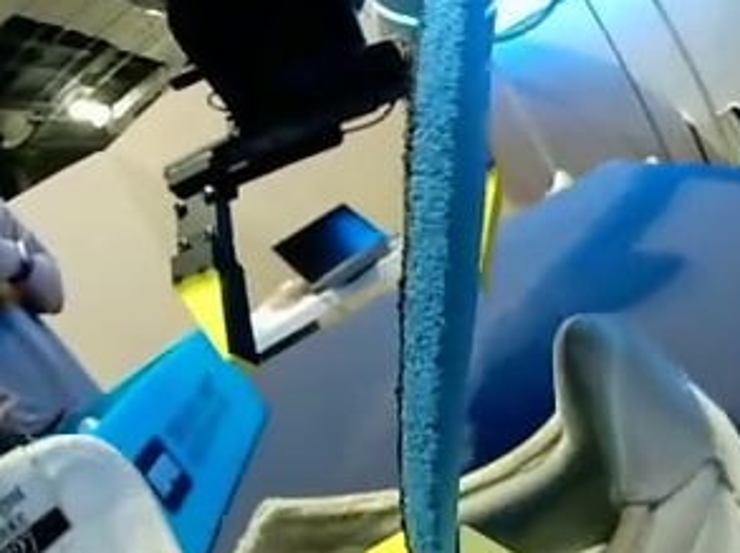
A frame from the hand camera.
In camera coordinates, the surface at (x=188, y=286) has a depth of 19 cm.
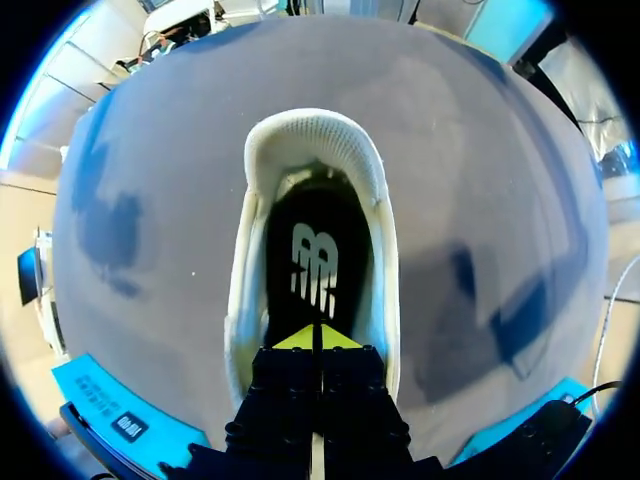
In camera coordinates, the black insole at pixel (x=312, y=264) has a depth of 13 cm.
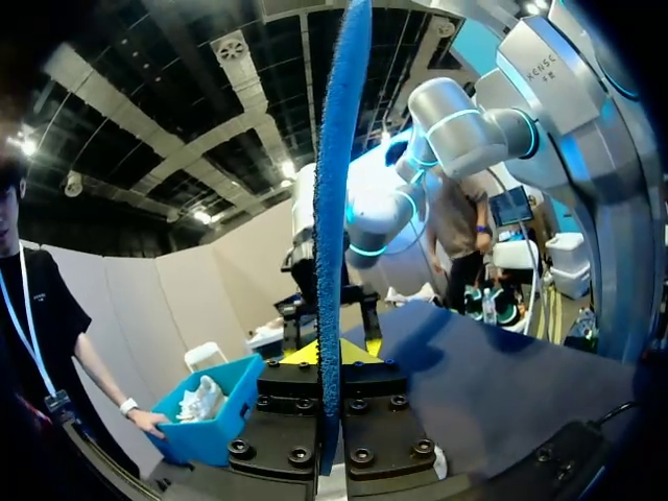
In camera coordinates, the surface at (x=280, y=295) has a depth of 242 cm.
